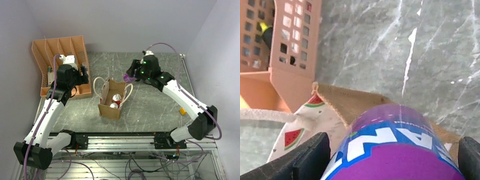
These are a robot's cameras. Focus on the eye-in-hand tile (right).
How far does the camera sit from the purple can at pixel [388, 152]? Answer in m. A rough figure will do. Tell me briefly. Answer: The purple can at pixel [388, 152] sits 0.10 m from the camera.
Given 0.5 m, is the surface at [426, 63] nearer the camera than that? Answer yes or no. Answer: Yes.
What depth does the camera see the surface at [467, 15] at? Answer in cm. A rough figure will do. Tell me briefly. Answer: From the lens, the surface at [467, 15] is about 38 cm away.
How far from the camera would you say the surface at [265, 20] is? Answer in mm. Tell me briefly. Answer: The surface at [265, 20] appears at a camera distance of 522 mm.
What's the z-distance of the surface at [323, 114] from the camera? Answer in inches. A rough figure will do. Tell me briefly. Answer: From where the picture was taken, the surface at [323, 114] is about 13 in away.
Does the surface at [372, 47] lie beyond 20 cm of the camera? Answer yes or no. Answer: Yes.
